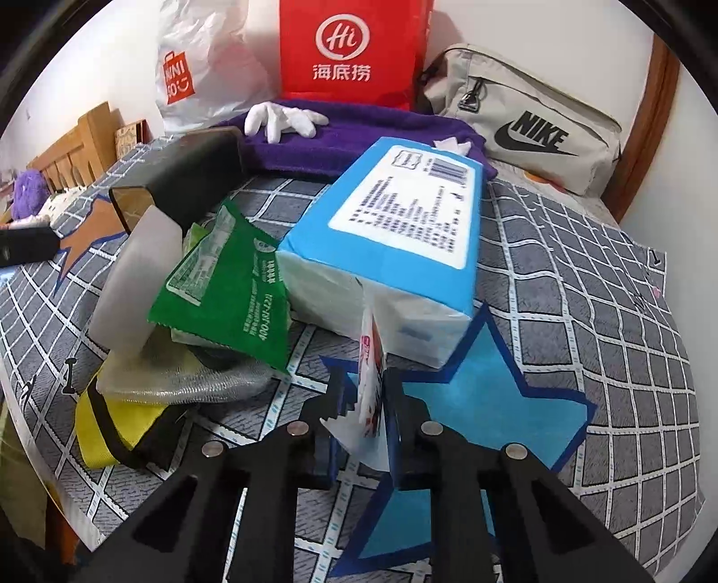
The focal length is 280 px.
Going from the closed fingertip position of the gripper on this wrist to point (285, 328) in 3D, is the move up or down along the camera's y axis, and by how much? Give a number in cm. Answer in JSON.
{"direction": "up", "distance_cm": 2.7}

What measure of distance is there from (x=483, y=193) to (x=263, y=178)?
238mm

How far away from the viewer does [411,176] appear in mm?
155

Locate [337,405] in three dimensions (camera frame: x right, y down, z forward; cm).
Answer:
(-0.9, 3.4, 8.8)

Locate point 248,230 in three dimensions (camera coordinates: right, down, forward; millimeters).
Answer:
(-72, -46, 156)

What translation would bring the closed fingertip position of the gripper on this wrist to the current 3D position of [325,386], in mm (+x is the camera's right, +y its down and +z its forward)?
(-21, 4, 3)

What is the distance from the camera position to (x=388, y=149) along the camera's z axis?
0.18 metres

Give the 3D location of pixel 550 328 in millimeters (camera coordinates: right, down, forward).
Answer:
(128, 16, 159)

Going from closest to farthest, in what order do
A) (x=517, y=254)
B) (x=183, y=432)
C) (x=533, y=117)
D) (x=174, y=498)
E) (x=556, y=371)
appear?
(x=174, y=498) → (x=183, y=432) → (x=556, y=371) → (x=517, y=254) → (x=533, y=117)

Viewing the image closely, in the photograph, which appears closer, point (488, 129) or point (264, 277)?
point (264, 277)

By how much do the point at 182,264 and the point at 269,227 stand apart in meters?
0.13

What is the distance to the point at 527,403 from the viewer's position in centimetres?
13.1

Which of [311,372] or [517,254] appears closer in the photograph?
[311,372]

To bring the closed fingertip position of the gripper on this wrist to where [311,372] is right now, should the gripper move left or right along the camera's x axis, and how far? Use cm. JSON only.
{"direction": "left", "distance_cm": 2.8}

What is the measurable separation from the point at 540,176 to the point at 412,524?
0.48 meters

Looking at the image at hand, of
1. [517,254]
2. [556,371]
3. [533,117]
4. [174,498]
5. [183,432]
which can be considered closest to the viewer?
[174,498]

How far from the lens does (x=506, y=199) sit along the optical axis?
0.26m

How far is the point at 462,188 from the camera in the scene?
6.01 inches

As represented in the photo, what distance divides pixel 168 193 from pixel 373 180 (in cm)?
15.6

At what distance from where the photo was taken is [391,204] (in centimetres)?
13.4

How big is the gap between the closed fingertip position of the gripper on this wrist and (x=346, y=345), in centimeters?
2.7

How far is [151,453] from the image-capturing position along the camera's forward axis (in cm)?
9.8

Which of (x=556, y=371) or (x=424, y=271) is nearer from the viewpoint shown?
(x=424, y=271)

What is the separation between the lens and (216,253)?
0.11 metres

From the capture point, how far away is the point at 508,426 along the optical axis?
12.4 centimetres

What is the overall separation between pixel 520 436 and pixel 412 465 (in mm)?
90

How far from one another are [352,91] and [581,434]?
49.7 centimetres
